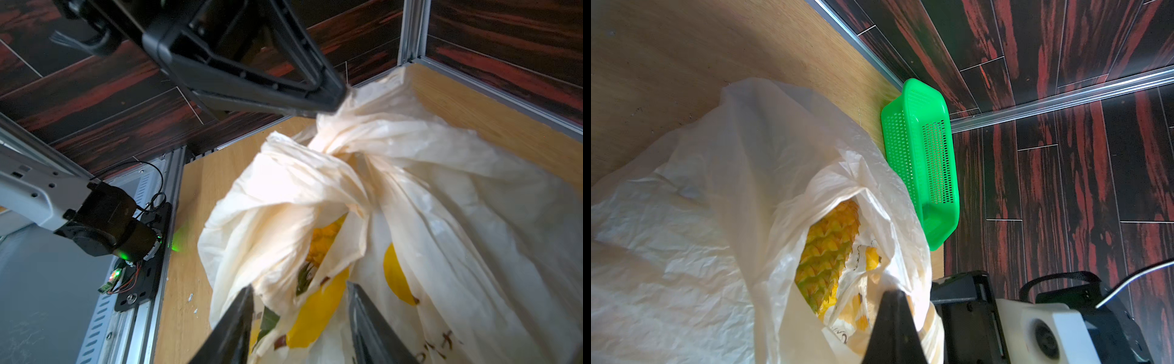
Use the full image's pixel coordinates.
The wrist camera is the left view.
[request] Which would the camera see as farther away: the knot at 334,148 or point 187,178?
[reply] point 187,178
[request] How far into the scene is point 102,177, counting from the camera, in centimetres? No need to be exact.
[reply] 63 centimetres
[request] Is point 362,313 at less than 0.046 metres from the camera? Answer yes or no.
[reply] no
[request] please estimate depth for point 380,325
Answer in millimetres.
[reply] 69 millimetres
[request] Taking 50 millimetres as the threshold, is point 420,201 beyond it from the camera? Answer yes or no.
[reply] yes
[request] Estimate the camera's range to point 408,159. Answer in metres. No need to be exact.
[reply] 0.09 metres
